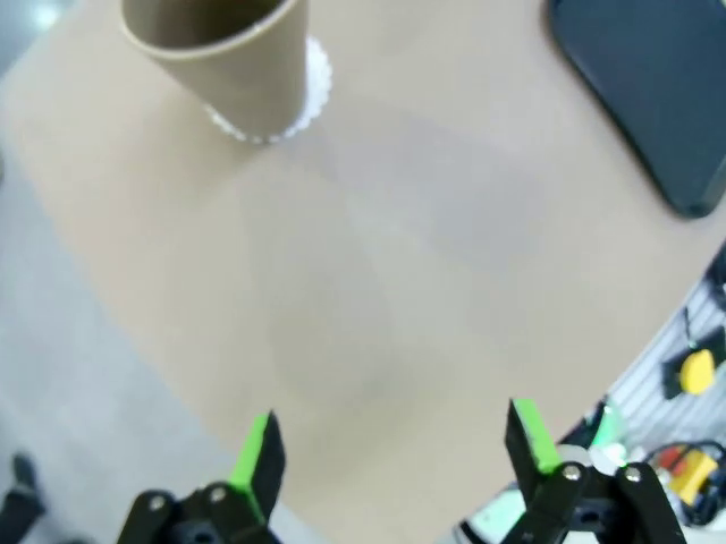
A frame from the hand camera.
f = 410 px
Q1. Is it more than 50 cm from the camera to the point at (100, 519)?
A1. Yes.

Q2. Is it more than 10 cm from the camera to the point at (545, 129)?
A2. Yes.

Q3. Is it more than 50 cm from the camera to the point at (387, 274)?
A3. No.

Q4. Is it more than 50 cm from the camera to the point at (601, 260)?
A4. No.

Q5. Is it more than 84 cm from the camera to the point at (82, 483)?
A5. Yes.

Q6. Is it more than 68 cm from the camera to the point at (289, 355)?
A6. No.

